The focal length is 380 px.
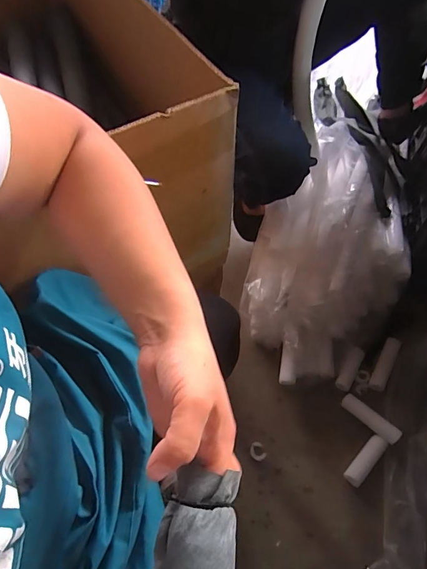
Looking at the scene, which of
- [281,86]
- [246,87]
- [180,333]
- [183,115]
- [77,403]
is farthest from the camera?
[281,86]

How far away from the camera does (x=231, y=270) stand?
1.360m

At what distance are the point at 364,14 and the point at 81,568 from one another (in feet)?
3.580

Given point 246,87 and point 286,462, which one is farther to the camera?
point 286,462

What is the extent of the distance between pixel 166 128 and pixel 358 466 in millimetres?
905

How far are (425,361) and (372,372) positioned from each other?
14.5cm

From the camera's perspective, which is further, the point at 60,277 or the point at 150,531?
the point at 60,277

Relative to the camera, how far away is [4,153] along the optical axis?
26.6 cm

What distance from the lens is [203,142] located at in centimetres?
52.5

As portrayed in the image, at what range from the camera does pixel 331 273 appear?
0.985m

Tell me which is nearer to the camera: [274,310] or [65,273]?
[65,273]

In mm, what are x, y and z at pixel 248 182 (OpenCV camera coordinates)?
(72, -194, 786)

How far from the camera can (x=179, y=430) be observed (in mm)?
215

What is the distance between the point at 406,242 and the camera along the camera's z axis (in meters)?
1.074

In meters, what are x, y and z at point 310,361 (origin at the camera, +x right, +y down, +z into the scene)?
(0.278, 0.228, 1.062)

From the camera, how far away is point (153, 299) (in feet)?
0.922

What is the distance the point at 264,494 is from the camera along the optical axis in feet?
2.943

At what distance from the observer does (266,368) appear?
3.486 ft

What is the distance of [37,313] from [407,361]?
0.975m

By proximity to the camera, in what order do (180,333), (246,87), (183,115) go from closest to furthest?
(180,333) → (183,115) → (246,87)

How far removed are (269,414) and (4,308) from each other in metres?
0.888

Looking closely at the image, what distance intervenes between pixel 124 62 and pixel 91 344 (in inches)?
22.42

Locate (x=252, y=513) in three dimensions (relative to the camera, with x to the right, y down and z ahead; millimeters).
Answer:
(97, 565, 868)
